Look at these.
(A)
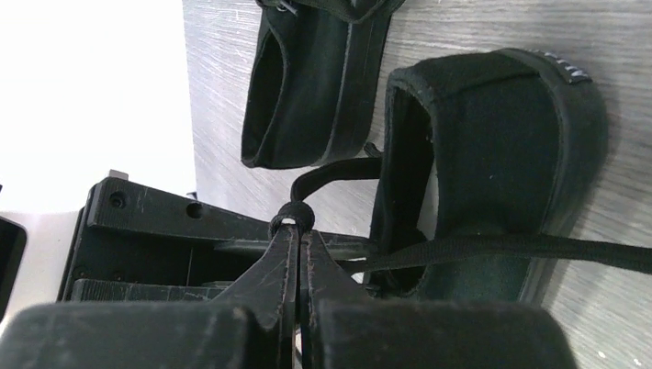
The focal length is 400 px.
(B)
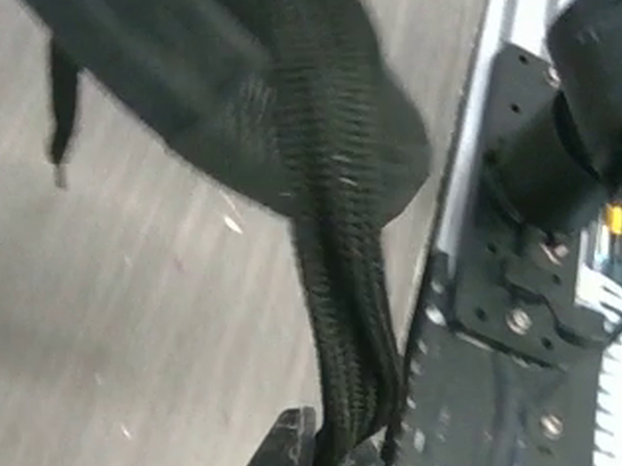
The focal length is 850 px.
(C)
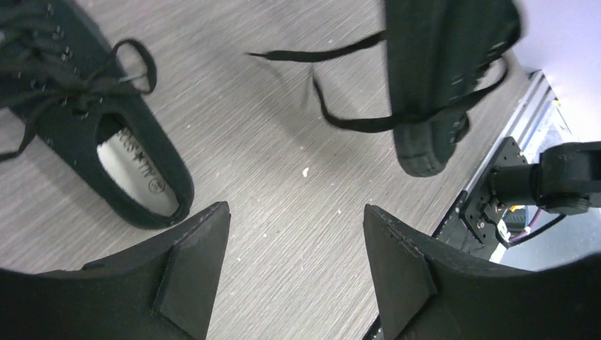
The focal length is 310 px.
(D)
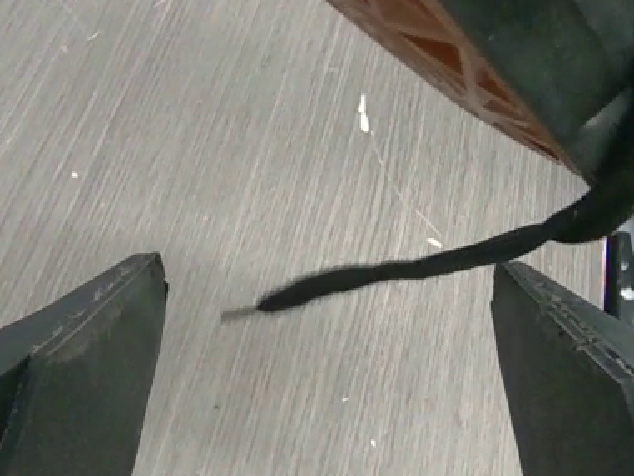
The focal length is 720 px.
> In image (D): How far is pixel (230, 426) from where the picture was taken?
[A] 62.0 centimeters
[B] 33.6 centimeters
[B]
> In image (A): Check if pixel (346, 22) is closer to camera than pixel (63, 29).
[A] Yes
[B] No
[A]
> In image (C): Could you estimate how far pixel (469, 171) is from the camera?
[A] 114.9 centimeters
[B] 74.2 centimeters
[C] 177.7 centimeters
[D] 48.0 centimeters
[D]
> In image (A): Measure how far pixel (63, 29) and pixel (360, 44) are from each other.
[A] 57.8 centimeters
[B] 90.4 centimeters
[A]
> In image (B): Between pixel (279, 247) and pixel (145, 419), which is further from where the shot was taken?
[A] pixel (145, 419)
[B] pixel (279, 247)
[B]
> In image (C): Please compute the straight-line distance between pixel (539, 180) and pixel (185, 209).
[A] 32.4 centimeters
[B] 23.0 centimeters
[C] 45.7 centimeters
[C]
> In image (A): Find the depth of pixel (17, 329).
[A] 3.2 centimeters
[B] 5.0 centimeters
[A]
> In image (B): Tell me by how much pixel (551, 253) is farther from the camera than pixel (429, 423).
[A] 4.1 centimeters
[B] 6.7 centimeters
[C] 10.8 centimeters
[B]
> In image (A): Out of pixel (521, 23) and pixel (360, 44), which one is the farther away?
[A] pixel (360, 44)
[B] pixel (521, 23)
[A]
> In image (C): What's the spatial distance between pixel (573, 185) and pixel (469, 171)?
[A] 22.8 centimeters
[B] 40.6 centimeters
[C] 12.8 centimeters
[C]
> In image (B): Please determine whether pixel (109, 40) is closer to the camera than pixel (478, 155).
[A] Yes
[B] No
[A]
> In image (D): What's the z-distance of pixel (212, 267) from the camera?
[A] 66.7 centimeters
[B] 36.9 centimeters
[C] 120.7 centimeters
[B]
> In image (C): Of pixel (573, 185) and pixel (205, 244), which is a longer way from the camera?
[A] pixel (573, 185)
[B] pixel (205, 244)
[A]
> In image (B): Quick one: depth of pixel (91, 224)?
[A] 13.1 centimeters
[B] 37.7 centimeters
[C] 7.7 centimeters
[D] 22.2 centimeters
[B]
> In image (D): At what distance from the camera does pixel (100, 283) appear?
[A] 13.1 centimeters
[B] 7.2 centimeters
[A]
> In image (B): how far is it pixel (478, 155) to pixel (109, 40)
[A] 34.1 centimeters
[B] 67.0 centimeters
[A]
